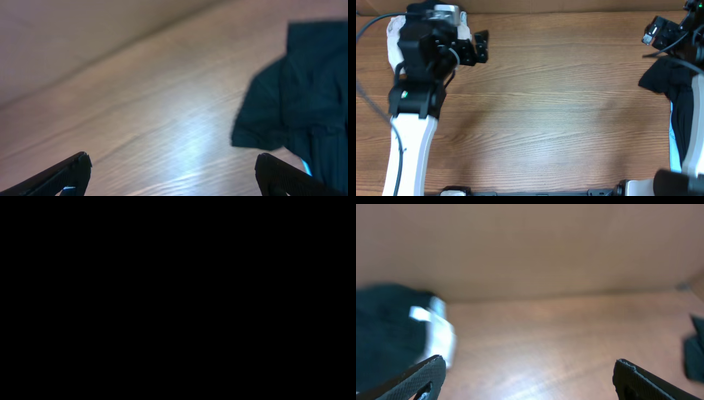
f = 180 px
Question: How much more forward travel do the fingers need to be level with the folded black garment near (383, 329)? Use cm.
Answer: 21.7 cm.

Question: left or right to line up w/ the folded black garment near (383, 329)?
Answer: Left.

